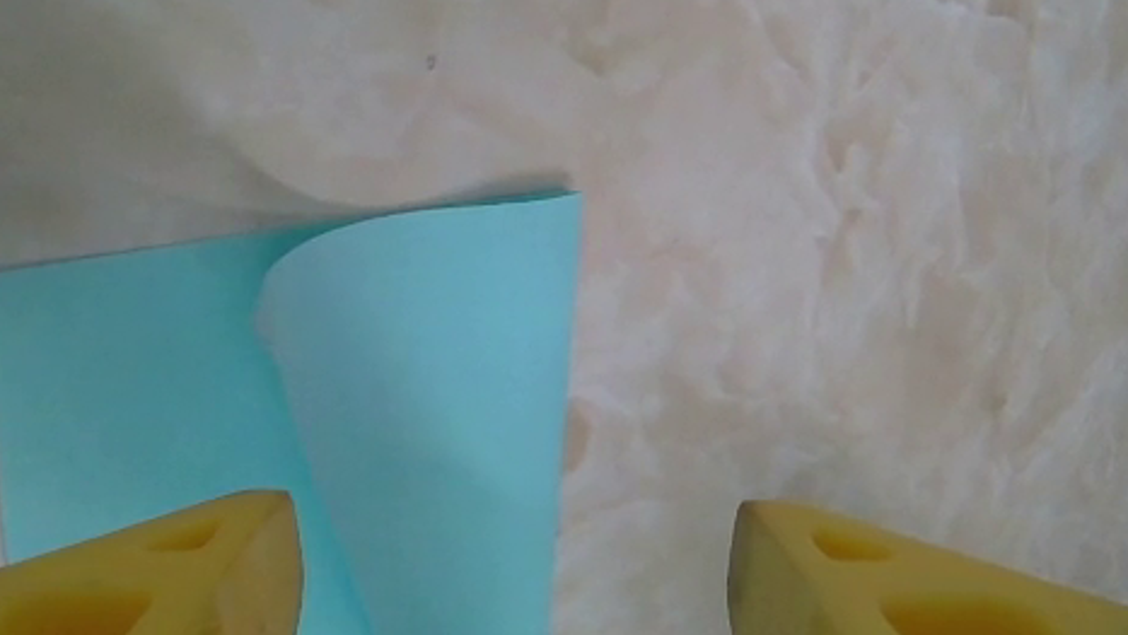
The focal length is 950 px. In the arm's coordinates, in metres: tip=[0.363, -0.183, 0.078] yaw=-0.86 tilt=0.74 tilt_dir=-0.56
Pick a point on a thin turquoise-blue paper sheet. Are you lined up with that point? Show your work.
Thin turquoise-blue paper sheet: pixel (361, 365)
Spot straight below the gripper: (234, 345)
Error right in the picture ≈ 0.020 m
Error up in the picture ≈ -0.008 m
Picture right, in the arm's axes = (cos(yaw), sin(yaw)) = (cos(-0.86), sin(-0.86)) = (0.652, -0.758)
Picture up, in the arm's axes = (-sin(yaw), cos(yaw)) = (0.758, 0.652)
Move = error right × picture right + error up × picture up = 0.020 × (0.652, -0.758) + (-0.008) × (0.758, 0.652) = (0.007, -0.020) m
Target = tip + move = (0.363, -0.183) + (0.007, -0.020) = (0.370, -0.203) m
Length of the move = √(0.007² + (-0.020)²) = 0.021 m
Lined up (within 0.02 m)? 0.021 ≥ 0.02, so no
